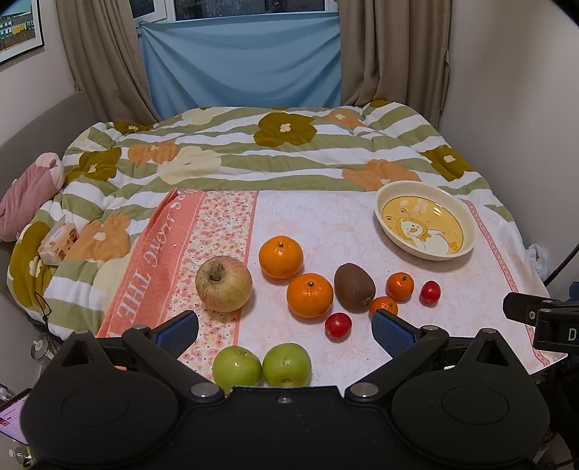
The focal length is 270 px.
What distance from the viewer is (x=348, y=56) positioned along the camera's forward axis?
110.3cm

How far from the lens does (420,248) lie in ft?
1.321

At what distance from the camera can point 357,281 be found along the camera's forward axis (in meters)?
0.336

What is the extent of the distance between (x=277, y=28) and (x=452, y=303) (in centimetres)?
156.4

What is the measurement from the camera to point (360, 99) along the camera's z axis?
1.241 meters

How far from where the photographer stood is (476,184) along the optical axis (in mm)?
759

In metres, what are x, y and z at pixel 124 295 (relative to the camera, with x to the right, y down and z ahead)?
(-0.211, 0.059, 0.308)

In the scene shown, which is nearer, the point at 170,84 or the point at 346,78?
the point at 346,78

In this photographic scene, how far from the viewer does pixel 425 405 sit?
5.0 centimetres

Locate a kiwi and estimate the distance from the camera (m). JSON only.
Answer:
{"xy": [355, 286], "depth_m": 0.332}

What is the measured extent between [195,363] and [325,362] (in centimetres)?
15.8

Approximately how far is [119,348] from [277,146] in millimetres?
1007

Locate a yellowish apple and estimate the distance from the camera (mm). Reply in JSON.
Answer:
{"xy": [223, 284], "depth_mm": 314}

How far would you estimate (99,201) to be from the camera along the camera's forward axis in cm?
82.1

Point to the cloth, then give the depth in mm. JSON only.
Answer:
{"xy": [326, 224], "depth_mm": 455}

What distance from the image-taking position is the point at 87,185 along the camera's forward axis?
0.804 meters

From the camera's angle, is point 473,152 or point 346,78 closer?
point 473,152

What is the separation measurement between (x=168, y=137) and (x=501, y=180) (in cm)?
157.6

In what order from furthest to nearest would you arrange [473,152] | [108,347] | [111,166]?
[473,152] > [111,166] > [108,347]

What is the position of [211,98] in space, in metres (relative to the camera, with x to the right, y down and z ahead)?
(-0.442, -0.927, 1.414)
